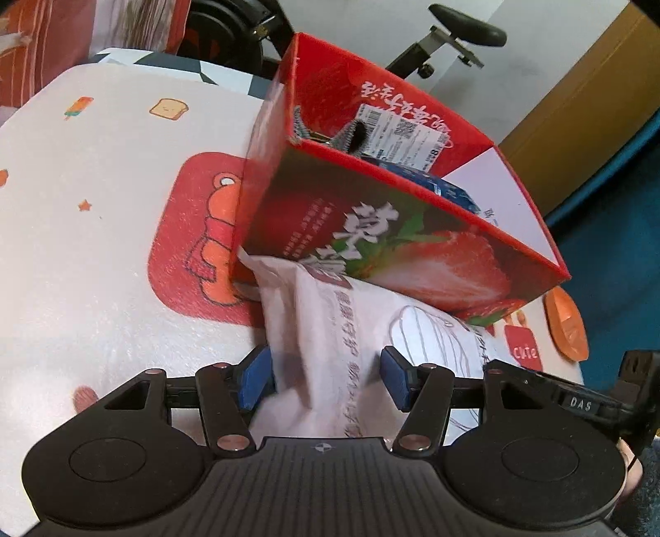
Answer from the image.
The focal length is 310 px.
What is the depth value of the red box near (413, 231)?
=> 17.7 cm
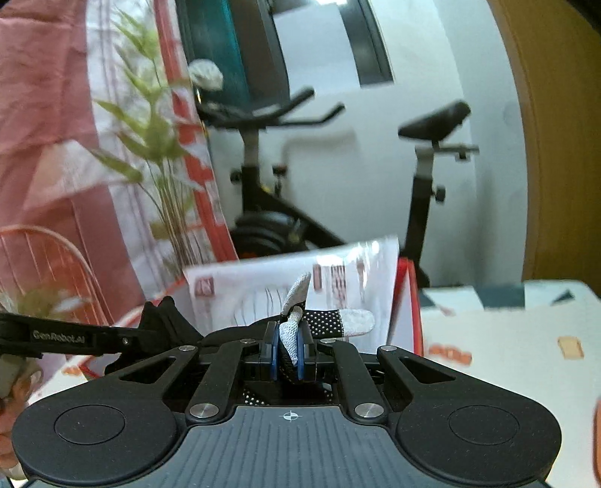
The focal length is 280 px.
What is the depth value of the plant near (157, 158)?
=> 65.8 cm
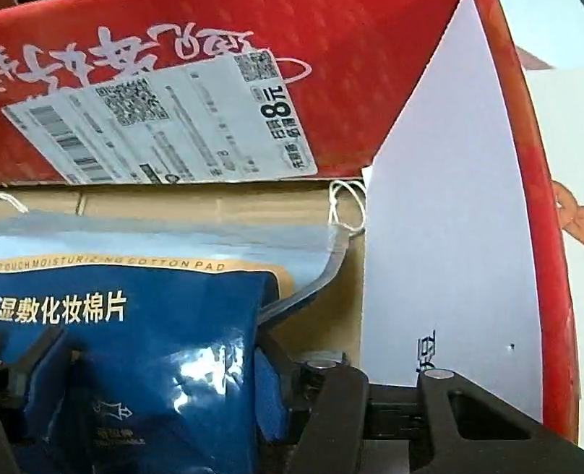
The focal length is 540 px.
What is the depth value of pixel (234, 95)?
=> 20.0 cm
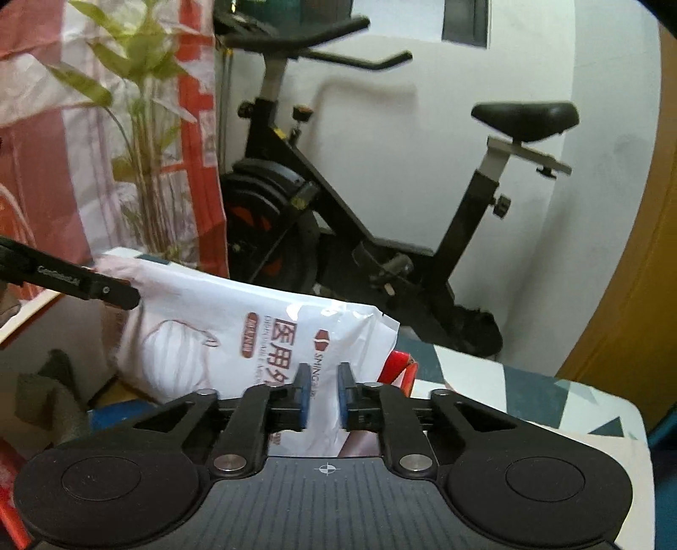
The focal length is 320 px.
What is the depth value of the bag near (237, 334)?
=> 19.8 cm
